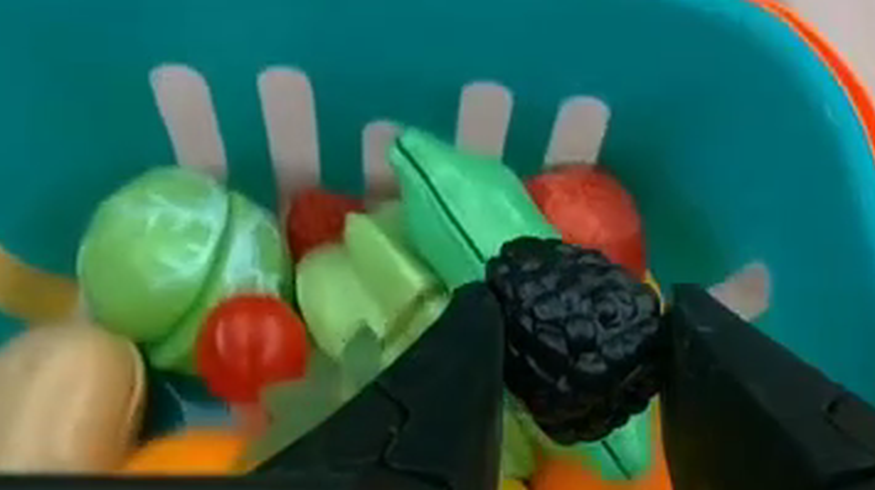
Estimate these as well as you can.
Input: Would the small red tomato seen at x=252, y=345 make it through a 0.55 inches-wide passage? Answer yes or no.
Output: no
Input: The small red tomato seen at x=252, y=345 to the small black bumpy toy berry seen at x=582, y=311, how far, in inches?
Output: roughly 4.2 inches
